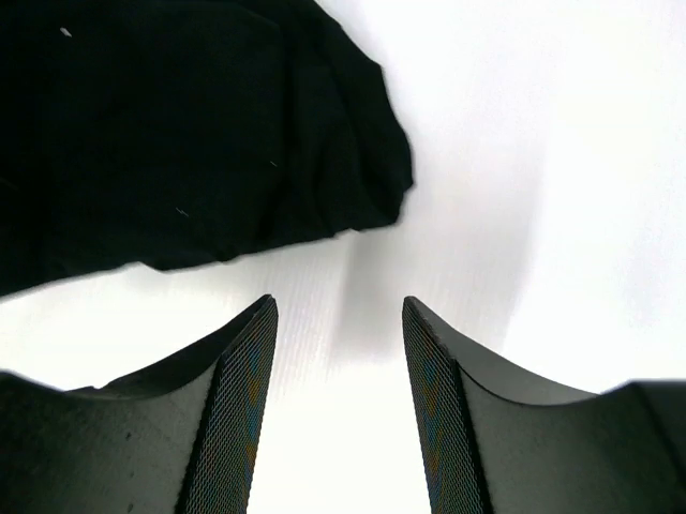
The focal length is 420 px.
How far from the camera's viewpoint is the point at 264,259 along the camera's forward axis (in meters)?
0.275

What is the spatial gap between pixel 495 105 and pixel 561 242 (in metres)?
0.091

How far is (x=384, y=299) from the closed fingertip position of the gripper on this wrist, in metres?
0.112

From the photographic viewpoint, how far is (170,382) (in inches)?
2.96

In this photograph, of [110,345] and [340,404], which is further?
[110,345]

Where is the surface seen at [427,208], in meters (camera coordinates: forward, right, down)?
(0.256, 0.050, -0.029)

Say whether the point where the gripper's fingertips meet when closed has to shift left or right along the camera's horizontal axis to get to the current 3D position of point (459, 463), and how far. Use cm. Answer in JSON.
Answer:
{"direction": "right", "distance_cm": 2.4}

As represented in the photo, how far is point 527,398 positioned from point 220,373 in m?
0.057

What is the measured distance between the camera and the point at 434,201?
0.839 feet

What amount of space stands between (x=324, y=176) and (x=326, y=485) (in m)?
0.188

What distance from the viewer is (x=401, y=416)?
9.89 inches

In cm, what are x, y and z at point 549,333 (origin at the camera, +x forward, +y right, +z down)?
(23.8, 11.7, 4.4)

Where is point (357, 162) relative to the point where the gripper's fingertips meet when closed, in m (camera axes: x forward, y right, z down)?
(0.086, 0.010, -0.071)

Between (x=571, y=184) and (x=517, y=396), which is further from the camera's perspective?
(x=571, y=184)

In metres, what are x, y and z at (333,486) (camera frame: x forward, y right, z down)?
(0.257, -0.007, 0.142)

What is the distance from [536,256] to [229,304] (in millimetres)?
193

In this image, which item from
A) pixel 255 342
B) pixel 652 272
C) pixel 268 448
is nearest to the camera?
pixel 255 342

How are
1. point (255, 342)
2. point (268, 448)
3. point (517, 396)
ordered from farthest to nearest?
point (268, 448) > point (255, 342) > point (517, 396)

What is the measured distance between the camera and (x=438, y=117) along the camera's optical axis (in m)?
0.259

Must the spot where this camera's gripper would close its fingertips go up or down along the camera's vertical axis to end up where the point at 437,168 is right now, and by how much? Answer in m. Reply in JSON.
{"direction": "up", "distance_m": 0.072}

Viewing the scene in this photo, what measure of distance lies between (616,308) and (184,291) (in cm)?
26.6

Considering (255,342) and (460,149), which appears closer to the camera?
(255,342)

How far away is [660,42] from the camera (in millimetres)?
237

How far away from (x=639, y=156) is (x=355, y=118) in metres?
0.162

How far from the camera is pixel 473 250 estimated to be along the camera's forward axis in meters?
0.249

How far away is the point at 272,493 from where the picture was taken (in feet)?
0.868

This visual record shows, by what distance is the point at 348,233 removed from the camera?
0.870 ft
